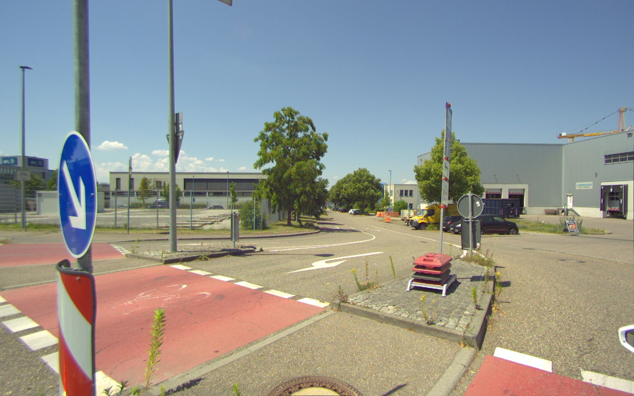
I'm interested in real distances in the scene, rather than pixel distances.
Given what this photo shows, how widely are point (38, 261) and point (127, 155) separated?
27.3ft

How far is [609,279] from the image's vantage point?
685cm

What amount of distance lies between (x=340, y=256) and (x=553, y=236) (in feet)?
57.3

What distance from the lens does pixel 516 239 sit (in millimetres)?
18430

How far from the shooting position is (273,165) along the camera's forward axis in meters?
24.2

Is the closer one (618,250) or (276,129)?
(618,250)

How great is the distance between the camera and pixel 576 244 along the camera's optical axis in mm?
15537

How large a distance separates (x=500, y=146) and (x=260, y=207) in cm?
4730

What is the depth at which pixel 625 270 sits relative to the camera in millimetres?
8309

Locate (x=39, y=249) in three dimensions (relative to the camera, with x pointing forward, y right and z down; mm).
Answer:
(9424, -8122, 1361)

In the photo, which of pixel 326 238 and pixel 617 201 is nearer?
pixel 326 238

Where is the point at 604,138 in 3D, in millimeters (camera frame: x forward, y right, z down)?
(45849, 40233, -8432)

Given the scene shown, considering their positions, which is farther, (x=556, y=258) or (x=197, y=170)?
(x=197, y=170)

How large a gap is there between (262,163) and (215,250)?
17.6 metres

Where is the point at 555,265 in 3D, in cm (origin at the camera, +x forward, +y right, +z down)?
(864, 627, 166)

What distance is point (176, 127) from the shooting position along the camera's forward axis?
7.73 m

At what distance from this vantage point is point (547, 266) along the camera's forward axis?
823cm

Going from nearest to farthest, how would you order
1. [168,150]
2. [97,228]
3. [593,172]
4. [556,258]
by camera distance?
[168,150]
[556,258]
[97,228]
[593,172]

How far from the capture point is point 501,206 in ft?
136

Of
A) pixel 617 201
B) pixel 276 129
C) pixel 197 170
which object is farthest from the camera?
pixel 197 170

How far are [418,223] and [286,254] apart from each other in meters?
27.6

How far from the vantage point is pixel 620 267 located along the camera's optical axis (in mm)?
8800

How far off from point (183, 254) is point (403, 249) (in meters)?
6.82
